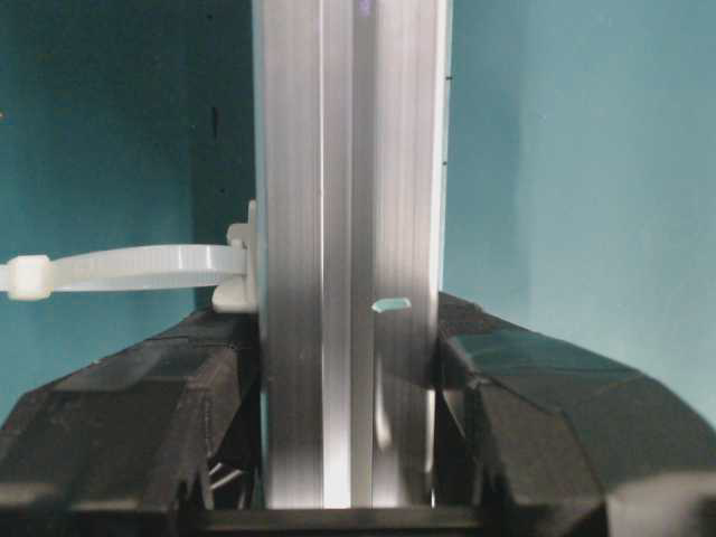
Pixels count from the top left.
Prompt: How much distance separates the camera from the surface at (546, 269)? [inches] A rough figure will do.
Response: Depth: 7 in.

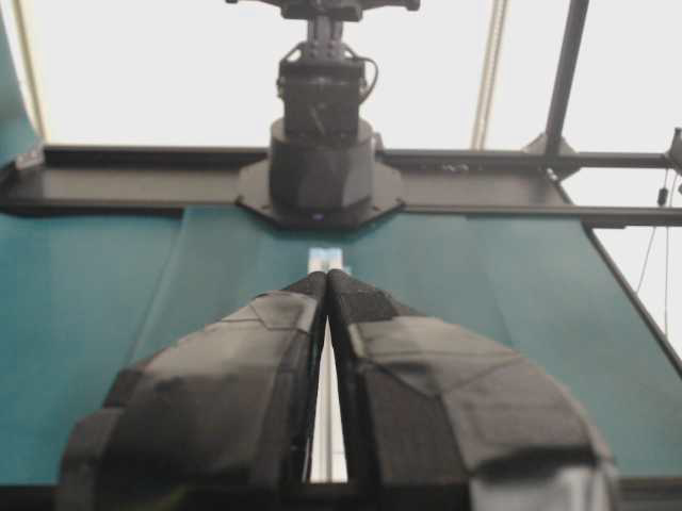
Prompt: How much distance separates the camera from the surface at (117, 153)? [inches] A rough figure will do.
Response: Depth: 36 in.

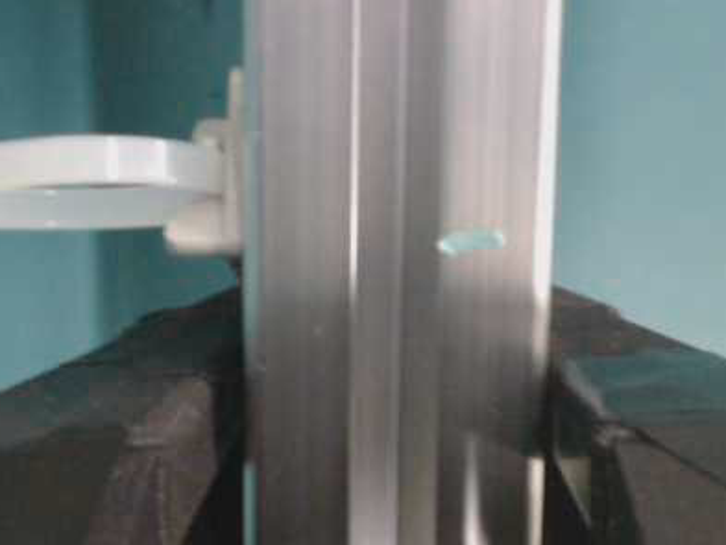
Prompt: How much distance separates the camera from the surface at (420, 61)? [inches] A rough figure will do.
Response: Depth: 4 in.

